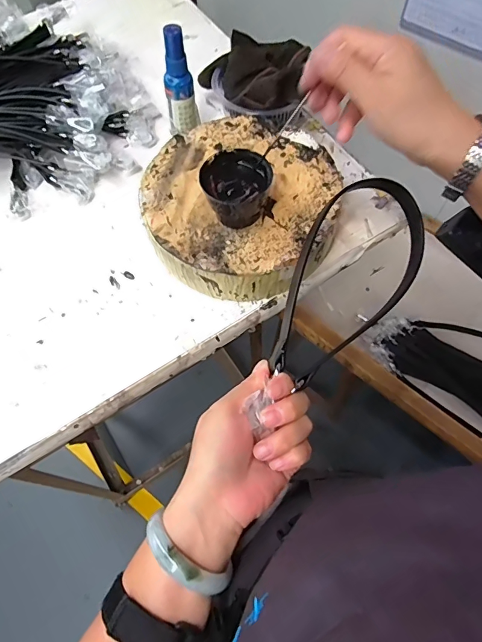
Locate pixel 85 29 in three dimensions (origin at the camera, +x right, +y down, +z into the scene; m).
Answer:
(-0.211, -0.394, 0.576)

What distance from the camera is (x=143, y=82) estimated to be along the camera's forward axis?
57.0cm

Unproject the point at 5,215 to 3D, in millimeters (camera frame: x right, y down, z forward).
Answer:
(-266, -118, 479)

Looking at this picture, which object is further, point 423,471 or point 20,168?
point 423,471

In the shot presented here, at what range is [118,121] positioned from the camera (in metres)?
0.512

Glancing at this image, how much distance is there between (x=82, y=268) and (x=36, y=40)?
1.124 feet

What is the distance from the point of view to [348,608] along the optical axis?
17.6 centimetres

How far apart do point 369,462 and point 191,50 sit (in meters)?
1.185

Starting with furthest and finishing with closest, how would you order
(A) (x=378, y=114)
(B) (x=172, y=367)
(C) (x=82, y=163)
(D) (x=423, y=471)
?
(D) (x=423, y=471), (C) (x=82, y=163), (B) (x=172, y=367), (A) (x=378, y=114)

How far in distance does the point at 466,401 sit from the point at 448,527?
72.1cm

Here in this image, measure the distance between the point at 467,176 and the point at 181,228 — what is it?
9.49 inches

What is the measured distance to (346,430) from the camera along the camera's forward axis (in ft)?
4.383

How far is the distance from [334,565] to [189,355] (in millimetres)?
246

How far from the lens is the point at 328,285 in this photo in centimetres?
94.1

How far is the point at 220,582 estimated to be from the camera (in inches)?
10.47

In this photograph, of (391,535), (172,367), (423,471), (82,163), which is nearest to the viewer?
(391,535)

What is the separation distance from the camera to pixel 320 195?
0.418 metres

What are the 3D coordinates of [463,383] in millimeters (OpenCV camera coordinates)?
(435, 123, 834)

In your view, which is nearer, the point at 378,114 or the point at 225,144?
the point at 378,114

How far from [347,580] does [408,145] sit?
0.269 m

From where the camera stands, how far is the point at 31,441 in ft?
1.256

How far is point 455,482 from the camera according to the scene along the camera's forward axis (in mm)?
232
